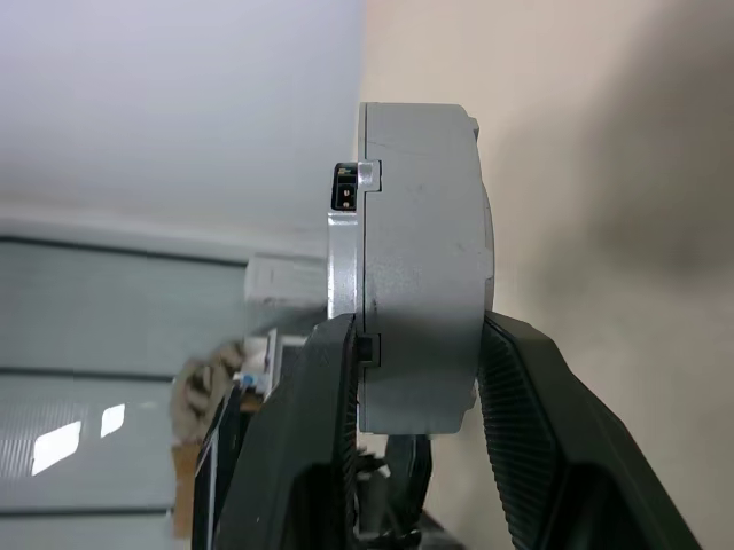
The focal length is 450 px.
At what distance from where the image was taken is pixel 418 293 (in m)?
0.091

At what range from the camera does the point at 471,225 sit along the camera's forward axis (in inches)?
3.76

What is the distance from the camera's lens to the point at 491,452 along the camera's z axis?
0.084 m

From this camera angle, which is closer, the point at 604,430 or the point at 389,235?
the point at 604,430

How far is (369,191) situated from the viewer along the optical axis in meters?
0.099

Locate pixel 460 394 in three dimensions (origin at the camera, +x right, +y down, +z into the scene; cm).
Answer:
(2.2, 2.6, 9.9)

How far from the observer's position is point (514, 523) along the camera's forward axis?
0.073 metres

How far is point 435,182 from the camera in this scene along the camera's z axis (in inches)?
3.94

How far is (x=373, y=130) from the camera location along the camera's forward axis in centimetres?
11.0

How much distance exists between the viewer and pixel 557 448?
62 millimetres

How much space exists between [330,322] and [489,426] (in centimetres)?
3.6

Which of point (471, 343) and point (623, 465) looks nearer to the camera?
point (623, 465)

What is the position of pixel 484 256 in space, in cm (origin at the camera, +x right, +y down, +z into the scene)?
(2.5, -0.4, 9.3)

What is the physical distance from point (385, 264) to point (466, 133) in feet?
0.136

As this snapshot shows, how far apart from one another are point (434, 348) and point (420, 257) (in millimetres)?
19

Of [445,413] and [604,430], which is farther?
[445,413]

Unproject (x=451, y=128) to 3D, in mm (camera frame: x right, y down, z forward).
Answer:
(22, -36, 110)

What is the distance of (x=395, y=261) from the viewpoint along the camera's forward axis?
0.304ft

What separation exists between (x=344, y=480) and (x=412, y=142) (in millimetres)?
76

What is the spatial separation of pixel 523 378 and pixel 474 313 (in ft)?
0.072
